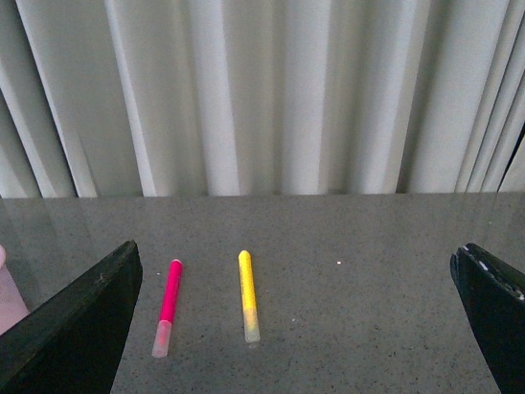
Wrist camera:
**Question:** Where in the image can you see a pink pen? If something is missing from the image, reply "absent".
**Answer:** (169, 302)

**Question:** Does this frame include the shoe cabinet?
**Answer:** No

